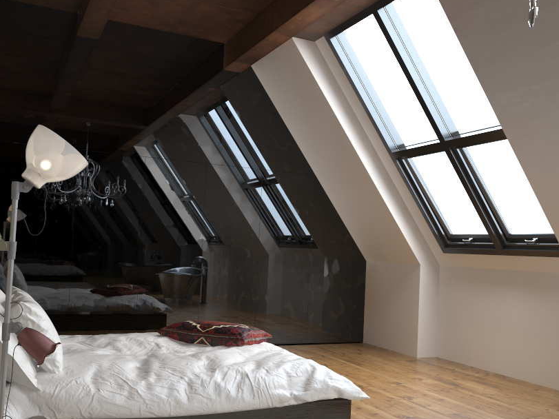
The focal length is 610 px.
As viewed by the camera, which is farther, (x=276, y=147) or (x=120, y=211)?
(x=276, y=147)

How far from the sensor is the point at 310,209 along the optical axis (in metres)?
7.25

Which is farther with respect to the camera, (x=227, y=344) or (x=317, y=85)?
(x=317, y=85)

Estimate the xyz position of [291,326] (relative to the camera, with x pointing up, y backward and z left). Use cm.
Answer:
(-137, -709, -15)

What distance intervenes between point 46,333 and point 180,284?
3.41 meters

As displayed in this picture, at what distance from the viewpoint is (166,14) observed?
6132 mm

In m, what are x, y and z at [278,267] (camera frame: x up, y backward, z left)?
(-0.67, -7.05, 0.01)

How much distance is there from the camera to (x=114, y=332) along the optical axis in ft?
20.6

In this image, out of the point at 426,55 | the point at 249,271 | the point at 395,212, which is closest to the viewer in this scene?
the point at 426,55

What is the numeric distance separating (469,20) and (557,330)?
9.08ft

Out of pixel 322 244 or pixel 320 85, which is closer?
pixel 320 85

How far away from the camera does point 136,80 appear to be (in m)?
6.48

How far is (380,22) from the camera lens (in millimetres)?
5173

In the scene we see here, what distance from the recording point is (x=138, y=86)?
649 centimetres

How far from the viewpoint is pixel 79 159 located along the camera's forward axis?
268 centimetres

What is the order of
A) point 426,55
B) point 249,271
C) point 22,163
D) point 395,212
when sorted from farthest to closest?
point 249,271 > point 395,212 > point 22,163 > point 426,55

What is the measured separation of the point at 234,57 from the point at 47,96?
191 centimetres

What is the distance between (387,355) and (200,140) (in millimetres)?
3093

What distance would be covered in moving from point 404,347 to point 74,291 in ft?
11.6

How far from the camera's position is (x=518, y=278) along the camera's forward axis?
18.3 feet

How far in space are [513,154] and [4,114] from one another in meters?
4.66

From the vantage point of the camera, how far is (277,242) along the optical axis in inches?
278

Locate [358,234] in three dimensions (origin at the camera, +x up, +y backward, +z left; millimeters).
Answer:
(-302, -7287, -951)
